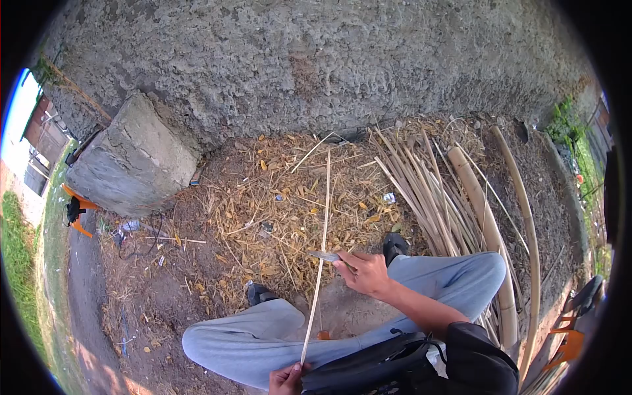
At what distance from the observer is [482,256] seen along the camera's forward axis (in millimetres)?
364

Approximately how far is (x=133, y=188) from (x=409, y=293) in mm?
1115

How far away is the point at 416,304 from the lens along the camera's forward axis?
340 mm

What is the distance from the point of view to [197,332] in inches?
13.29

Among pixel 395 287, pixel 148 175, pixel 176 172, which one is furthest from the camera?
pixel 176 172

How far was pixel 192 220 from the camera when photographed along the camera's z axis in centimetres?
87.1

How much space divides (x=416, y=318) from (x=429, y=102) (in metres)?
1.03

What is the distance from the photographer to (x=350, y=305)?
71.8 centimetres

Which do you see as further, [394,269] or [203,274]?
[203,274]

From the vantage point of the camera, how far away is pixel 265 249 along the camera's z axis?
2.734 ft

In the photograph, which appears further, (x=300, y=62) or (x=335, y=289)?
(x=335, y=289)

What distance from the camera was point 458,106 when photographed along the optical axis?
878 millimetres

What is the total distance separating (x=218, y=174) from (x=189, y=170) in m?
0.18

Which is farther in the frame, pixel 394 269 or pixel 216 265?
pixel 216 265

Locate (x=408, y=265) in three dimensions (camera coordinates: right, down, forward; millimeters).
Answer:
(347, 239, 626)

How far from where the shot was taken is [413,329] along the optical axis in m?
0.36

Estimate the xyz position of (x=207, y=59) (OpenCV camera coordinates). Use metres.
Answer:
(-0.364, -0.497, 0.536)

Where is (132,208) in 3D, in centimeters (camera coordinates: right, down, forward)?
(-101.3, 5.9, 83.3)

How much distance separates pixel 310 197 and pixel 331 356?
65.0 cm

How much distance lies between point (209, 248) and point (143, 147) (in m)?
0.54

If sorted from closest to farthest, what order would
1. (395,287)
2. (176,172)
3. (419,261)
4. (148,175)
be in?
1. (395,287)
2. (419,261)
3. (148,175)
4. (176,172)

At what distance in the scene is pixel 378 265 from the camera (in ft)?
1.28

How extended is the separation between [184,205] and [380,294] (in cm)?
93.1
